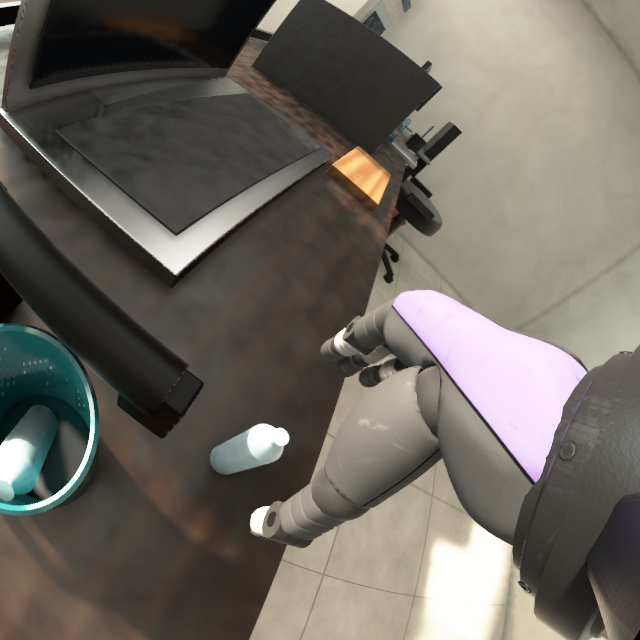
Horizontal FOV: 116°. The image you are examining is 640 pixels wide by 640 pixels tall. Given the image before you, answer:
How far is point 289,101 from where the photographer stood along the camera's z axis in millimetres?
793

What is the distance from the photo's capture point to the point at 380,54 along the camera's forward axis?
0.699 meters

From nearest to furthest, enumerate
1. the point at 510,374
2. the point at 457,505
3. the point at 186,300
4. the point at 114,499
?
the point at 510,374 → the point at 114,499 → the point at 186,300 → the point at 457,505

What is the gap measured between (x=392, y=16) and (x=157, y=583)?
2758mm

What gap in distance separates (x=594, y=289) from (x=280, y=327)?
12.460 ft

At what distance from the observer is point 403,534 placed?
1.288m

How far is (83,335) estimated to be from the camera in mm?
95

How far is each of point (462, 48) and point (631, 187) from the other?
7.073 feet

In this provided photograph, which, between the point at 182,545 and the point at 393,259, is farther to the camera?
the point at 393,259

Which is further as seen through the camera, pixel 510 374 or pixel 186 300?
pixel 186 300

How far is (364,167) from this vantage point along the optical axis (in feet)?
2.391

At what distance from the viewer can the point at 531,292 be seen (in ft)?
9.928

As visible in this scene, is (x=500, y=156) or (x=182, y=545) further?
(x=500, y=156)

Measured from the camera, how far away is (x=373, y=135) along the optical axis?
876 mm

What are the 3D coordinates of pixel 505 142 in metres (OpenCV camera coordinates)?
(1.680, -1.608, 2.217)

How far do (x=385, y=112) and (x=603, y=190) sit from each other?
294.7cm

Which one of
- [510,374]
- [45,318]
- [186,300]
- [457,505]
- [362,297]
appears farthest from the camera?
[457,505]

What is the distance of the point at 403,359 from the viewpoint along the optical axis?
10.8 cm

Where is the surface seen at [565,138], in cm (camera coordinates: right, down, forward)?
(224.8, -166.2, 194.8)

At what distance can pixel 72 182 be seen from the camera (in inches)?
8.76

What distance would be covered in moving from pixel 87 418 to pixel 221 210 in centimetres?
26.2

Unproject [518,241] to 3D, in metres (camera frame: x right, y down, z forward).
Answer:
(2.037, -0.806, 2.749)

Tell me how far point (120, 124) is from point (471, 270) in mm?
3424
